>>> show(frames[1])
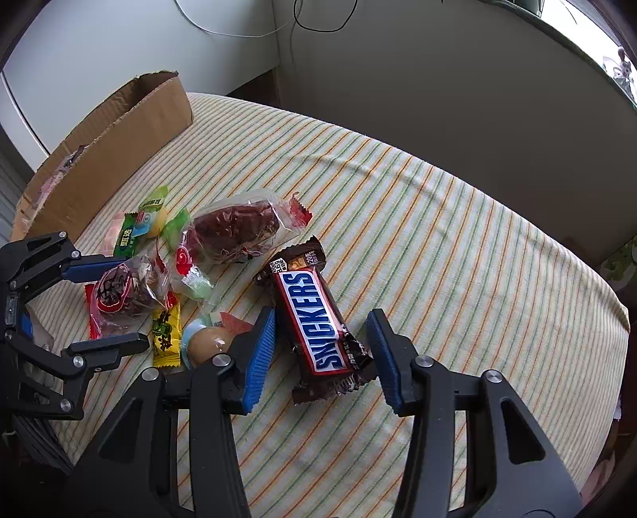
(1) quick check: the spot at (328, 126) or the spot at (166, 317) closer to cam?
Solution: the spot at (166, 317)
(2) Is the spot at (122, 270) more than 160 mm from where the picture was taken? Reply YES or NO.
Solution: NO
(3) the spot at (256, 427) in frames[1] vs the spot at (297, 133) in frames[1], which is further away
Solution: the spot at (297, 133) in frames[1]
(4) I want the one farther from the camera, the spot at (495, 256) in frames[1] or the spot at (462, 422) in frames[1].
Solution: the spot at (495, 256) in frames[1]
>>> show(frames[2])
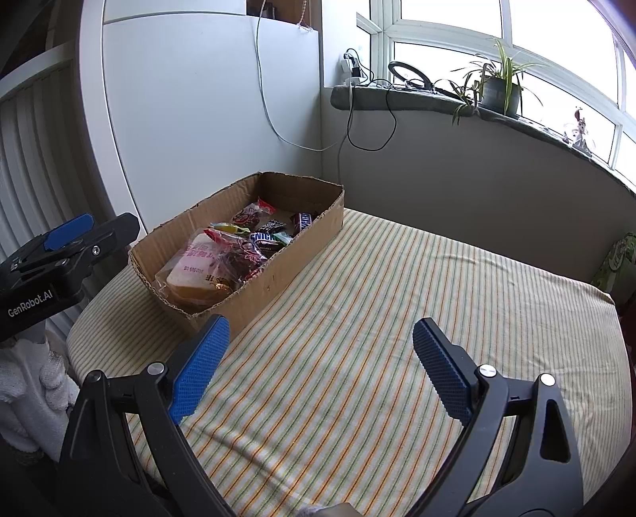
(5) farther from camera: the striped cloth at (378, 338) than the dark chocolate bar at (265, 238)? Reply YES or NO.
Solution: NO
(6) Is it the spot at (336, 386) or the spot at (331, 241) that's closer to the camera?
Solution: the spot at (336, 386)
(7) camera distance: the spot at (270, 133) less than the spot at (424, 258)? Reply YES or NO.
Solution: NO
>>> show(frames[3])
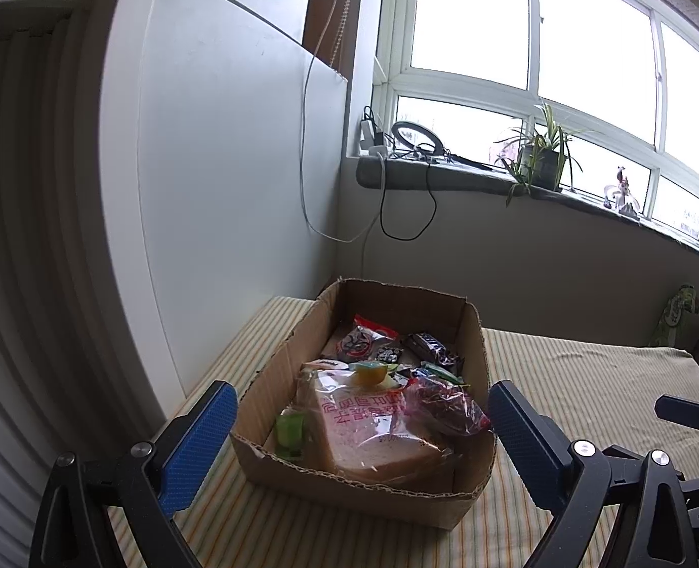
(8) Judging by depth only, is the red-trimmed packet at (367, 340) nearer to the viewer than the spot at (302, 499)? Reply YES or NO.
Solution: NO
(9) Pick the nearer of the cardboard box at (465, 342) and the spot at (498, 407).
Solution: the spot at (498, 407)
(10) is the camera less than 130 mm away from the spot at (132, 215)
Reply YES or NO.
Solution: NO
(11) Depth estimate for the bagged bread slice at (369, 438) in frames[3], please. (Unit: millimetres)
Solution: 187 mm
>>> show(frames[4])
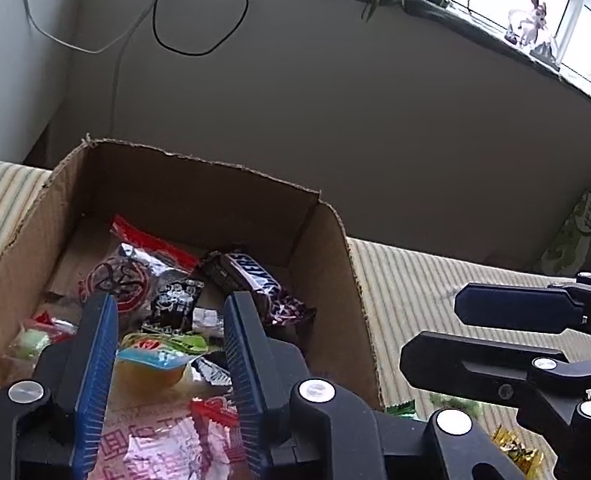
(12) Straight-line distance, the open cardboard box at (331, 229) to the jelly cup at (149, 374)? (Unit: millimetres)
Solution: 155 mm
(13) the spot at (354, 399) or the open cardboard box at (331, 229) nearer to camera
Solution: the spot at (354, 399)
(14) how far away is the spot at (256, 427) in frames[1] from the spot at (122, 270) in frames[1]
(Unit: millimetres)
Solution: 115 mm
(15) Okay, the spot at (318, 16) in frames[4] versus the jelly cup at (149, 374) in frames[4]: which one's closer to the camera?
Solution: the jelly cup at (149, 374) in frames[4]
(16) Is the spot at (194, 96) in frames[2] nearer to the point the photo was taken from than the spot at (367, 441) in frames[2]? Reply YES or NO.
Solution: NO
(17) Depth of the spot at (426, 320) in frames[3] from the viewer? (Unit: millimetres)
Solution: 369 mm
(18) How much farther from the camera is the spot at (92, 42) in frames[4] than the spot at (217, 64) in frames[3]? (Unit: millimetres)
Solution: 360 mm
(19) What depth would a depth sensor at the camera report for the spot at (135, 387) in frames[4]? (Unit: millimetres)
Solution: 171 mm
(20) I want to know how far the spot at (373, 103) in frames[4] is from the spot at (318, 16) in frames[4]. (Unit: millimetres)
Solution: 171 mm
